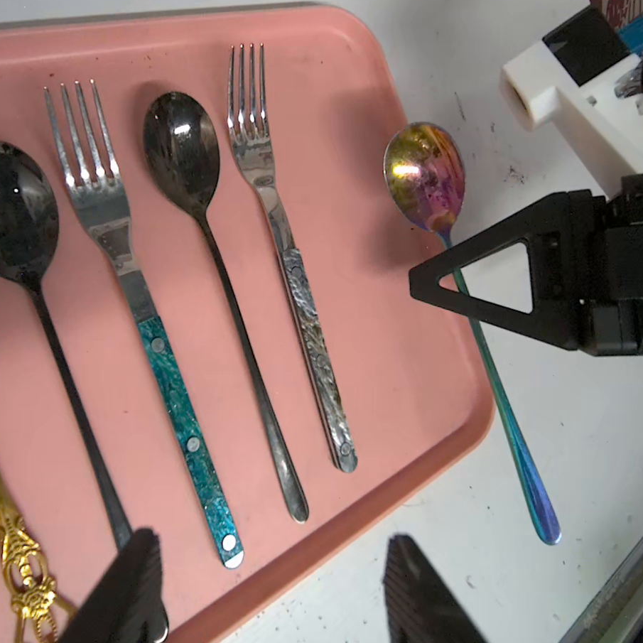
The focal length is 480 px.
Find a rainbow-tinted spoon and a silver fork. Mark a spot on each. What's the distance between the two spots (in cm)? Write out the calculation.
Rainbow-tinted spoon: pixel (425, 173), depth ≈ 25.1 cm
Silver fork: pixel (250, 135), depth ≈ 27.0 cm
Difference across the image ≈ 9.6 cm
Depth difference = 27.0 - 25.1 = 1.9 cm
Distance = sqrt(difference across the image^2 + depth difference^2) = sqrt(9.6^2 + 1.9^2) = 9.8 cm
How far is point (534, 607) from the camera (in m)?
0.313
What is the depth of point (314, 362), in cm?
25.7
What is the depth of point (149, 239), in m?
0.237
